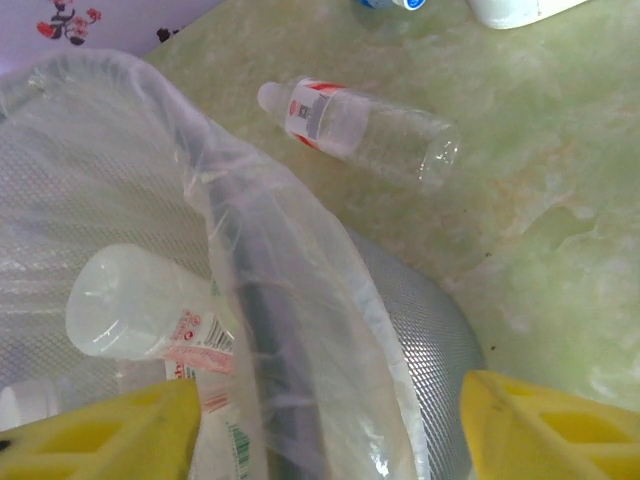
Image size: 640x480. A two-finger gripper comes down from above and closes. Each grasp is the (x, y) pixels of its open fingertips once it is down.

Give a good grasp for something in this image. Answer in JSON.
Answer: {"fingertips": [[324, 165], [353, 83]]}

